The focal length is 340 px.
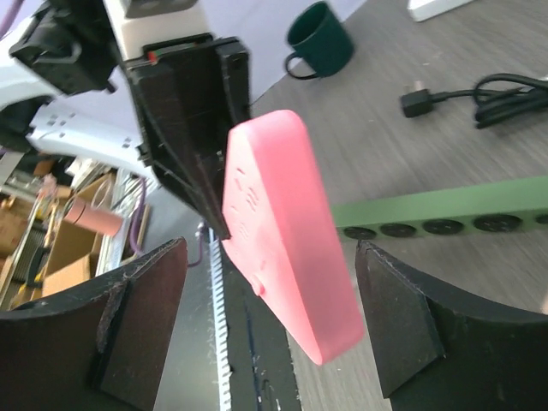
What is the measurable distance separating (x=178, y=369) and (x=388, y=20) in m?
0.654

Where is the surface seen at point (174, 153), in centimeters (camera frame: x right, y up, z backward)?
(-6.6, 3.4, -21.8)

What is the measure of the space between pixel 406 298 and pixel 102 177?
4.344 ft

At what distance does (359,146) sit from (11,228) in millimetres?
4191

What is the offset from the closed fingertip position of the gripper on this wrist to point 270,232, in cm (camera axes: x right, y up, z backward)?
(0.0, 0.5, -1.6)

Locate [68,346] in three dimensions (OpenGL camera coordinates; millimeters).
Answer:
(-41, -28, -65)

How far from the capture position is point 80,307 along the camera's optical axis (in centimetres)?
6.9

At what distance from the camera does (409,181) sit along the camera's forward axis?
1.287ft

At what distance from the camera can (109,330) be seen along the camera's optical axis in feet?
0.268

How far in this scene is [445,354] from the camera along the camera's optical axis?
0.070 meters

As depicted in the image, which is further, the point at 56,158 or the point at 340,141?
the point at 56,158

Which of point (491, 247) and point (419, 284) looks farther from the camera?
point (491, 247)

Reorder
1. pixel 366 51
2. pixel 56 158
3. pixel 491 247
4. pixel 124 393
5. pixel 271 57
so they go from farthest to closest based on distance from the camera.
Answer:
pixel 56 158 → pixel 271 57 → pixel 366 51 → pixel 491 247 → pixel 124 393

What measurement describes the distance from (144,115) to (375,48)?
0.445m

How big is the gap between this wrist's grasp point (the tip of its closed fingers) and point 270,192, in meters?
0.024

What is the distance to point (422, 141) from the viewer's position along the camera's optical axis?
403 mm

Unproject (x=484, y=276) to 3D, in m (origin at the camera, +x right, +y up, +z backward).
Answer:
(0.189, -0.065, -0.300)

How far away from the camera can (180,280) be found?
143 mm

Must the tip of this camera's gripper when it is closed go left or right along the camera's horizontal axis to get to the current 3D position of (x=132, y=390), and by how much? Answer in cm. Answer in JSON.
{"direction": "left", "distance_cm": 3.8}

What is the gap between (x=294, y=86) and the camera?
64.8cm

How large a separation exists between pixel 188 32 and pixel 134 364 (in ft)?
0.634

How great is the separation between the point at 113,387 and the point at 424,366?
7.7 centimetres

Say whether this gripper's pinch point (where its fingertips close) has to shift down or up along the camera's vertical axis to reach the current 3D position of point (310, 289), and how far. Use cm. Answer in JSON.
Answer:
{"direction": "down", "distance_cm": 2.3}

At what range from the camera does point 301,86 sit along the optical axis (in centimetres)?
62.9

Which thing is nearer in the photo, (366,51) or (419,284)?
(419,284)

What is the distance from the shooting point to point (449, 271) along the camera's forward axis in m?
0.321

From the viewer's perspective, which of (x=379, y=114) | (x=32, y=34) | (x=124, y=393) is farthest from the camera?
(x=379, y=114)
